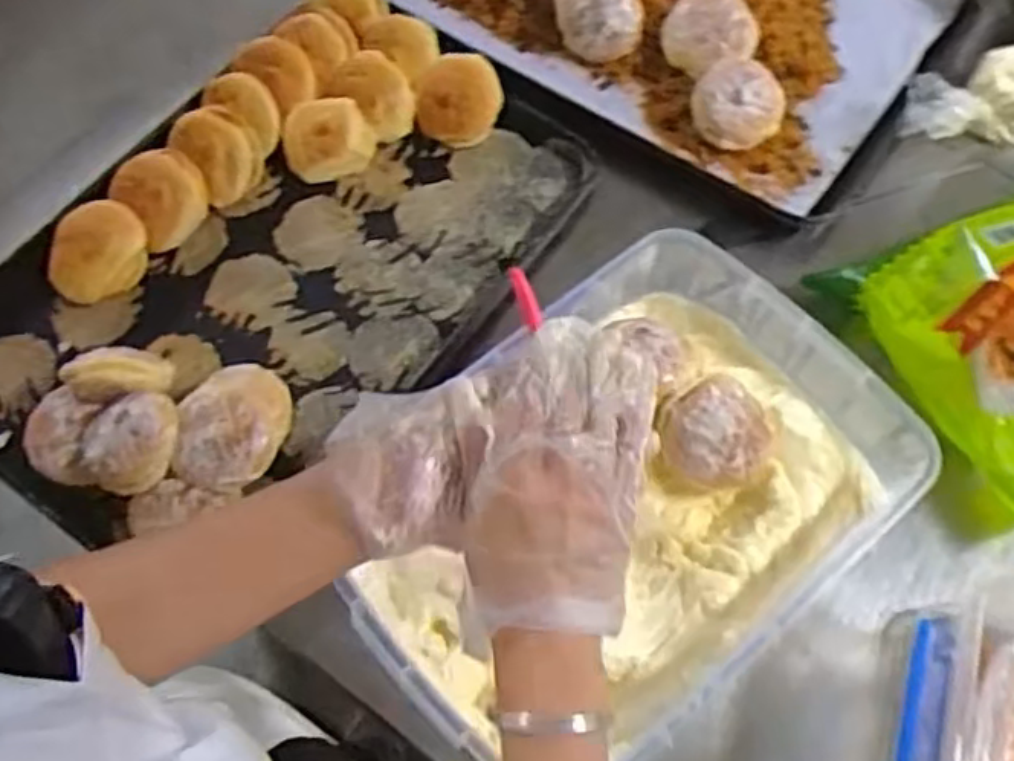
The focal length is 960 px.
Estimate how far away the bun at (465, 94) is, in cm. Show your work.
Endpoints: (459, 52), (459, 148)
Real size: about 9.6 cm
Apparent size = 148 - 52 = 96 px
Depth = focal length * real size / apparent size = 960 * 9.6 / 96 = 96.0 cm
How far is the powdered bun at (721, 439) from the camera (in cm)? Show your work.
Endpoints: (714, 374), (714, 490)
Real size: about 9.0 cm
Apparent size = 490 - 374 = 116 px
Depth = focal length * real size / apparent size = 960 * 9.0 / 116 = 74.5 cm
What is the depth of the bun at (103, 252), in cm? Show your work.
Endpoints: (96, 200), (96, 303)
Real size: about 9.6 cm
Apparent size = 303 - 200 = 103 px
Depth = focal length * real size / apparent size = 960 * 9.6 / 103 = 89.5 cm
